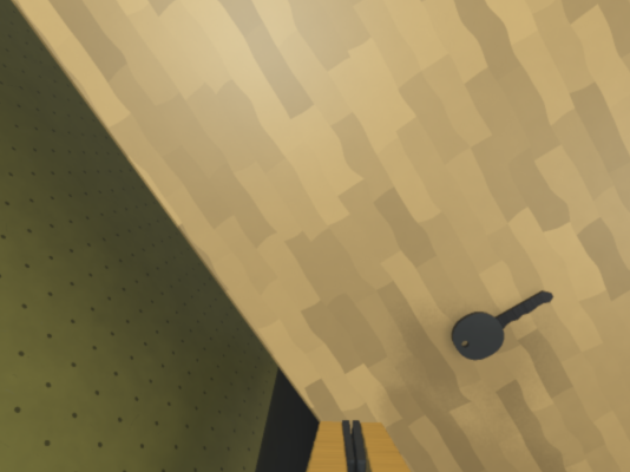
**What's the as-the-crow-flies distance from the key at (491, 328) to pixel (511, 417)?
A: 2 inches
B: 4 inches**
A

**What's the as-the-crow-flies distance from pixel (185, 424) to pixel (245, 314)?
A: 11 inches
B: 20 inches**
B

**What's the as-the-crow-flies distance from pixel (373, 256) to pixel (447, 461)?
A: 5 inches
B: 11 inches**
A

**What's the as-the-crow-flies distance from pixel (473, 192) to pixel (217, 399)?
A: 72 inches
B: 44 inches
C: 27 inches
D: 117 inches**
C

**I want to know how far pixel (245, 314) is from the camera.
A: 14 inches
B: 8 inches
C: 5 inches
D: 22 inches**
B

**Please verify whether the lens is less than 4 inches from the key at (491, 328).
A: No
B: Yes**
A

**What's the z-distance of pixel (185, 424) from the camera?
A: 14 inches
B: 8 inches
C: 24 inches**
C

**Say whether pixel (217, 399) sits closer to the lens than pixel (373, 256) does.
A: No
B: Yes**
A

